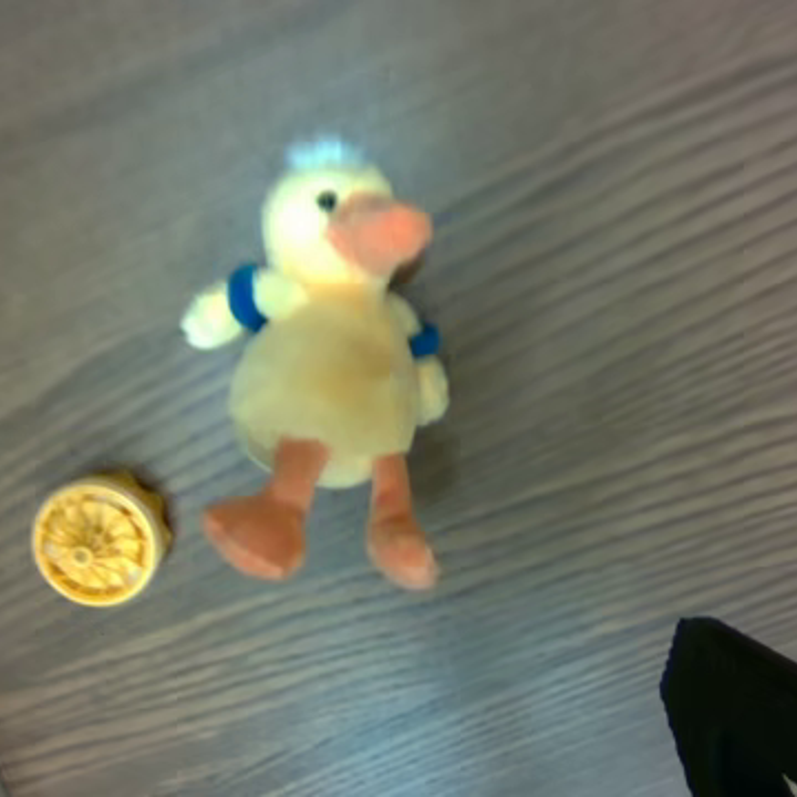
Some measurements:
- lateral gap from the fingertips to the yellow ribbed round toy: left 0.08 meters
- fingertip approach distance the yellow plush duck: 0.13 meters
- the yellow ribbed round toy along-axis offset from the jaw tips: 0.16 meters
